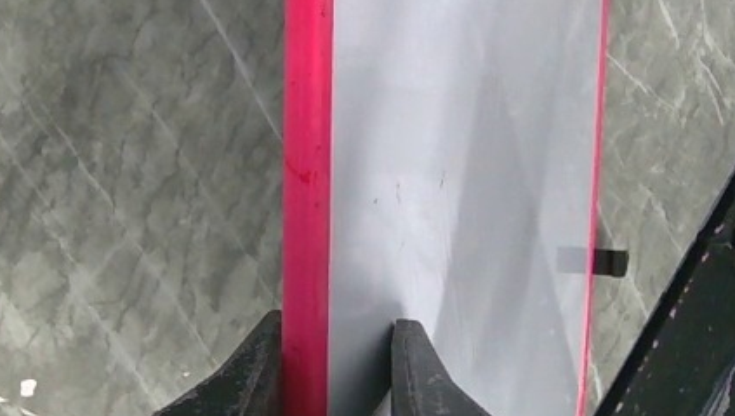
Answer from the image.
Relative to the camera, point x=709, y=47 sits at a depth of 42 centimeters.
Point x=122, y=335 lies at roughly 30 centimeters from the camera.
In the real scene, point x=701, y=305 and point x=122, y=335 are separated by 31 centimeters, point to point.
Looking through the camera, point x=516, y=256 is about 23 centimeters away.
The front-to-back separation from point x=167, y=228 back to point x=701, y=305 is 12 centimeters.
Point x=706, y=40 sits 42 centimeters from the camera.
